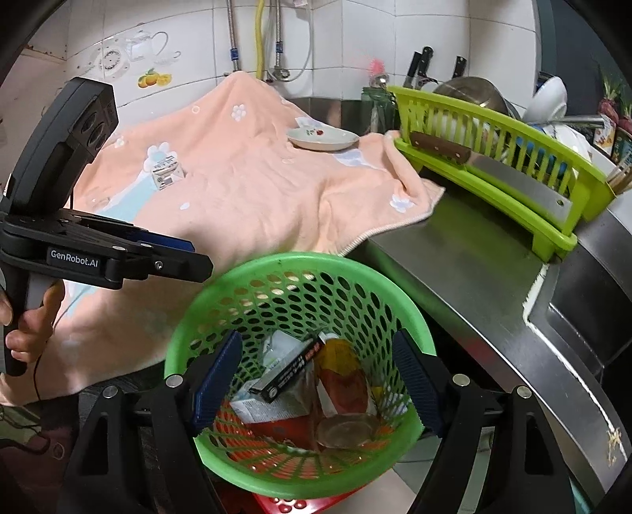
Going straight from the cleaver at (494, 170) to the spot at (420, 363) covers 0.341 metres.
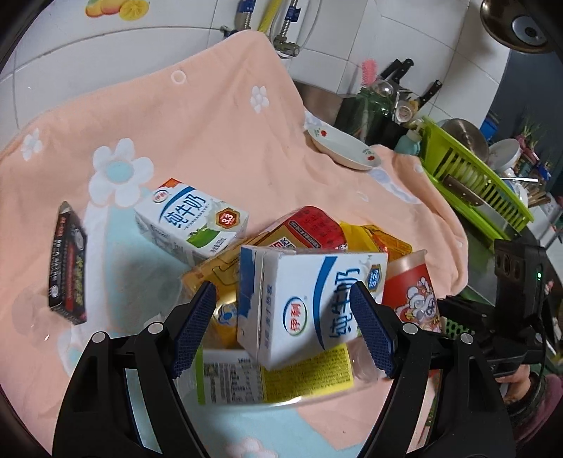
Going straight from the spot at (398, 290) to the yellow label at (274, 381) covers 0.119 metres.
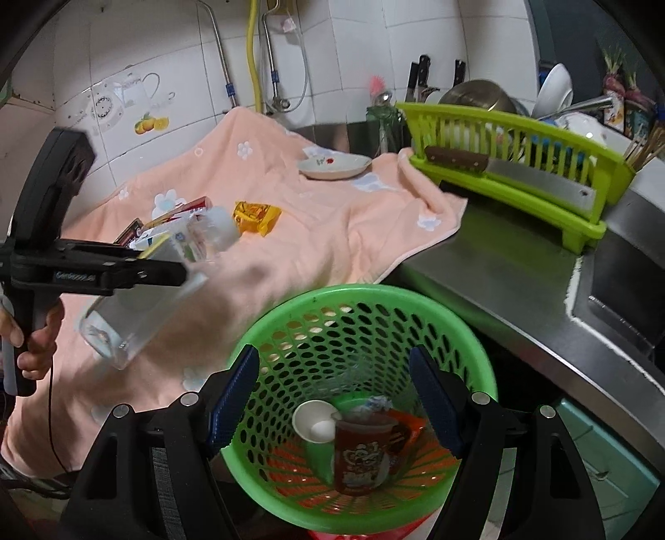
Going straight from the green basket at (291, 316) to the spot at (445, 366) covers 0.194 metres.
